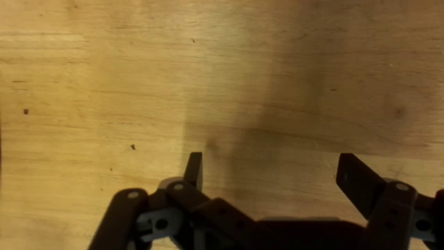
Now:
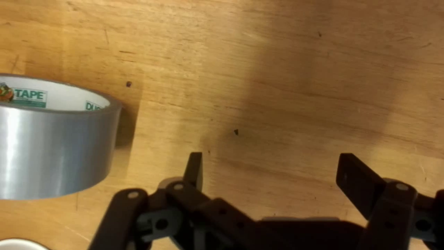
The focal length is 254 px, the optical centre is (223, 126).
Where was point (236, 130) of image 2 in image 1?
[132, 145]
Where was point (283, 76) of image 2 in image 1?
[167, 86]
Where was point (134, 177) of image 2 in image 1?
[46, 201]
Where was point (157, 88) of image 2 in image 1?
[52, 112]
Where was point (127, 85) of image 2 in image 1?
[25, 113]
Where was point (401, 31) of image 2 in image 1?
[273, 27]
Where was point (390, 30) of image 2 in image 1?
[261, 27]
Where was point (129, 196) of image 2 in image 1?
on the gripper
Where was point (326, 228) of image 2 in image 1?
on the gripper
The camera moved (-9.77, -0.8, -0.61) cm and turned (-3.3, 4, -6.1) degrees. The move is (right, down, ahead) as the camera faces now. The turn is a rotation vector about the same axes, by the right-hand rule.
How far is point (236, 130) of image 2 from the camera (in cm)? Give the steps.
Match in image 1: (132, 145)
Lens distortion: small
With the camera's turn undone = (132, 145) rotated by (3.3, -4, 6.1) degrees = (111, 120)
Parallax in x = 111 − 236 = -125 px
Pixels from centre = 111 − 223 = -112 px
Depth = (focal length × move right − pixels from centre × move ahead) ÷ parallax = (254 × (-9.77) − (-112) × (-0.61)) ÷ (-125) = (-2481.58 − 68.32) ÷ (-125) = -2549.9 ÷ (-125) = 20.4 cm
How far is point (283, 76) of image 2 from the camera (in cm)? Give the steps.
Match in image 1: (167, 86)
Lens distortion: small
With the camera's turn undone = (167, 86) rotated by (3.3, -4, 6.1) degrees = (153, 63)
Parallax in x = 153 − 283 = -130 px
Pixels from centre = 153 − 223 = -70 px
Depth = (focal length × move right − pixels from centre × move ahead) ÷ parallax = (254 × (-9.77) − (-70) × (-0.61)) ÷ (-130) = (-2481.58 − 42.7) ÷ (-130) = -2524.28 ÷ (-130) = 19.4 cm
